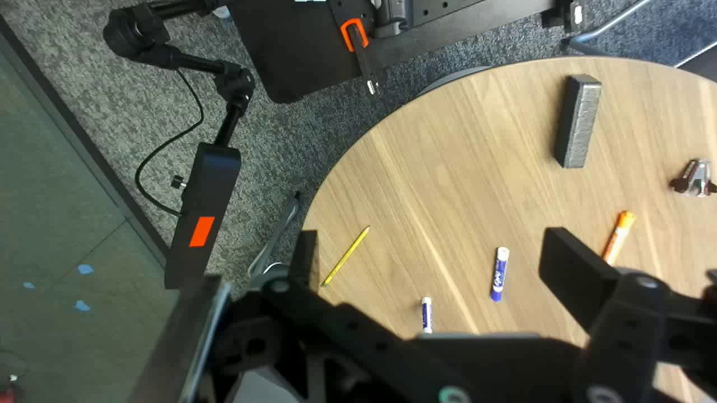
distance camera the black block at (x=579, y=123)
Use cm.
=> The black block at (x=579, y=123) lies at roughly 60.0 cm from the camera.
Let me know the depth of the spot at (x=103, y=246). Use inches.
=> The spot at (x=103, y=246) sits 69.9 in from the camera.
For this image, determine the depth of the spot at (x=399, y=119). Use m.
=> The range from the camera to the spot at (x=399, y=119) is 0.677 m.
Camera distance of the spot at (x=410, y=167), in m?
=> Measured from the camera, the spot at (x=410, y=167) is 0.711 m away.
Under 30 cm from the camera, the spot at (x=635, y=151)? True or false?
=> false
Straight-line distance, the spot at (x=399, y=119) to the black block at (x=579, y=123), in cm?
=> The 3D distance between the spot at (x=399, y=119) and the black block at (x=579, y=123) comes to 26.8 cm.
